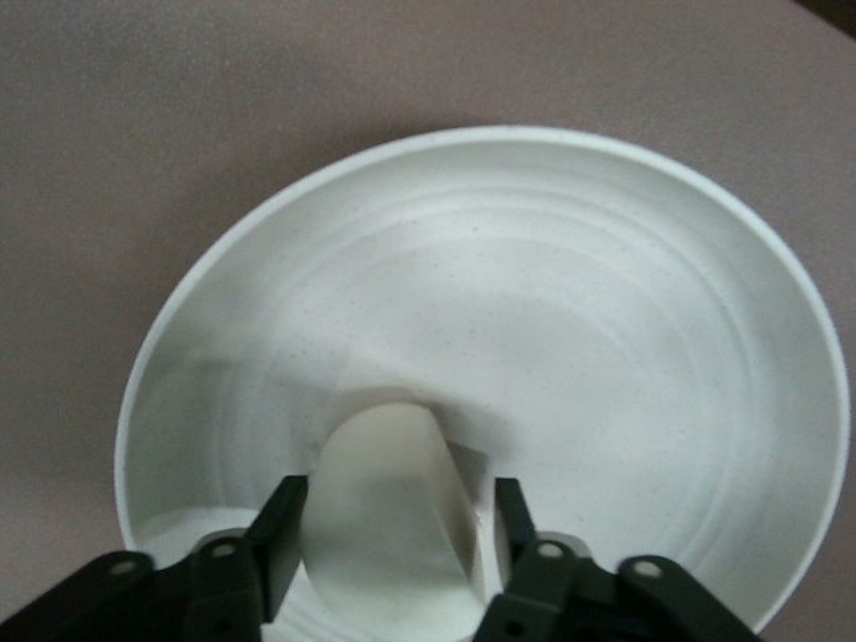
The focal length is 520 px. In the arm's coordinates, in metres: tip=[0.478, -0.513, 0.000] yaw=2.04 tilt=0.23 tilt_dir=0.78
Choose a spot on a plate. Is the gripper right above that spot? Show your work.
Plate: pixel (617, 344)
Spot straight below the gripper: (399, 522)
Error right in the image ~ 0.063 m
Error up in the image ~ 0.059 m
Image right, in the arm's axes = (cos(yaw), sin(yaw)) = (cos(2.04), sin(2.04)) = (-0.452, 0.892)
Image up, in the arm's axes = (-sin(yaw), cos(yaw)) = (-0.892, -0.452)
Move = error right * image right + error up * image up = 0.063 * (-0.452, 0.892) + 0.059 * (-0.892, -0.452) = (-0.081, 0.030) m
New position = tip + move = (0.478, -0.513) + (-0.081, 0.030) = (0.397, -0.483) m
Length of the move = sqrt((-0.081)**2 + 0.030**2) = 0.086 m
Lined up (within 0.02 m)? 0.086 >= 0.02, so no
